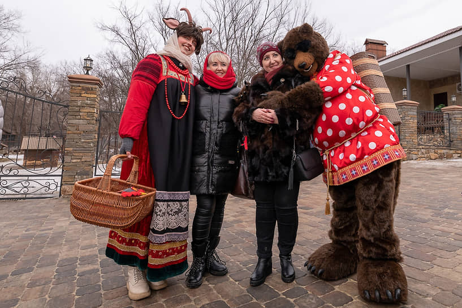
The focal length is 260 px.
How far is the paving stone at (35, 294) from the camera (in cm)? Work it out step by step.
Edge pixels: (22, 295), (48, 295)
Actual size ≈ 20.2 cm
Size in pixels = 48 − 22 = 26 px
Distance = focal length × actual size ÷ size in pixels = 260 × 20.2 ÷ 26 = 202.0 cm
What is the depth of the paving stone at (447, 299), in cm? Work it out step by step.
Edge pixels: (433, 298), (461, 299)
Actual size ≈ 20.1 cm
Size in pixels = √((461 − 433)² + (299 − 298)²) = 28 px
Distance = focal length × actual size ÷ size in pixels = 260 × 20.1 ÷ 28 = 186.6 cm
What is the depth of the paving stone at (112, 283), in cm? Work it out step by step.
Edge pixels: (101, 284), (126, 281)
Actual size ≈ 20.6 cm
Size in pixels = √((126 − 101)² + (284 − 281)²) = 25 px
Distance = focal length × actual size ÷ size in pixels = 260 × 20.6 ÷ 25 = 214.2 cm
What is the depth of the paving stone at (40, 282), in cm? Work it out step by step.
Edge pixels: (27, 284), (51, 279)
Actual size ≈ 20.9 cm
Size in pixels = √((51 − 27)² + (284 − 279)²) = 25 px
Distance = focal length × actual size ÷ size in pixels = 260 × 20.9 ÷ 25 = 217.4 cm
